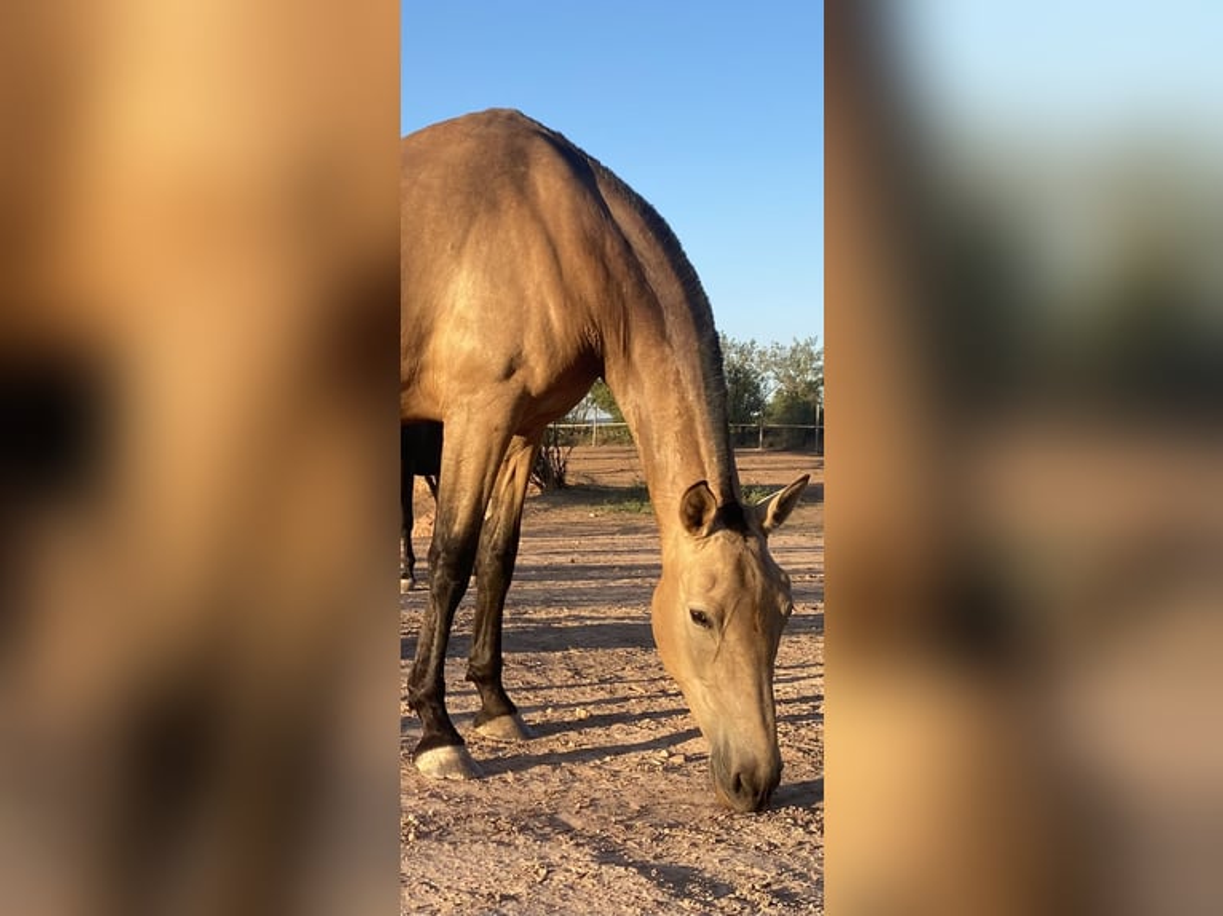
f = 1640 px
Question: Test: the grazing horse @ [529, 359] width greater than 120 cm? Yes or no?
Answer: No.

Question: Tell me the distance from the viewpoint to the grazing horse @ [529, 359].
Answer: 364 cm.

